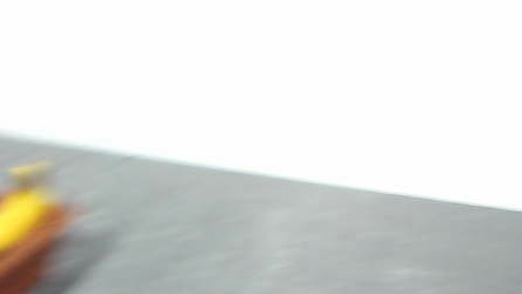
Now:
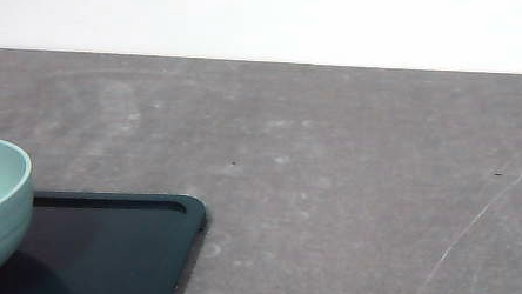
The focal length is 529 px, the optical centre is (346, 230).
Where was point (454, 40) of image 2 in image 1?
out of view
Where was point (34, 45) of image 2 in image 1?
[208, 164]
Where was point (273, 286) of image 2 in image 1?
out of view
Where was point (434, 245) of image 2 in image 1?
out of view
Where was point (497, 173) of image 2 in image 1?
out of view
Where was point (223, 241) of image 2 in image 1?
out of view
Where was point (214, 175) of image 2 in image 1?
out of view
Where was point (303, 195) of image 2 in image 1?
out of view
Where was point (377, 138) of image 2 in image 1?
out of view
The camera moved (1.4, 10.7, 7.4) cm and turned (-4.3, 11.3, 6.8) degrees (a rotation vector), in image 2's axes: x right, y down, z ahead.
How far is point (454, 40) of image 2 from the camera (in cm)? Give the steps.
Same point in image 1: out of view, so can't triangulate
Estimated depth ≈ 66.4 cm
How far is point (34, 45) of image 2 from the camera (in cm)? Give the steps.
Same point in image 1: (208, 164)
Lens distortion: small
Without the rotation = (208, 164) rotated by (4.3, -11.3, -6.8) degrees = (76, 141)
Shift in y = 141 − 45 = 96 px
Pixels from centre = 141 − 230 = -89 px
Depth = (focal length × move down − pixels from centre × move ahead) / shift = (529 × 10.7 − (-89) × 7.4) / 96 = (5660.3 − (-658.6)) / 96 = 6318.9 / 96 = 65.8 cm
